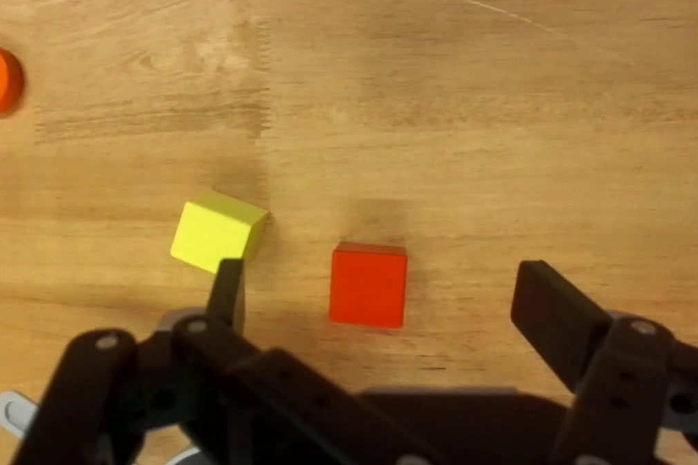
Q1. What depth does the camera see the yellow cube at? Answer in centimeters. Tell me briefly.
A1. Estimated at 23.3cm.

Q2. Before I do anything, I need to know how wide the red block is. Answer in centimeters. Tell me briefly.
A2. Around 3.2cm across.

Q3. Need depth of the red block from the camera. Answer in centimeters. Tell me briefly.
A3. Roughly 21.9cm from the viewpoint.

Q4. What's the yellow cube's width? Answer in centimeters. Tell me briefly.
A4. It measures about 3.9cm.

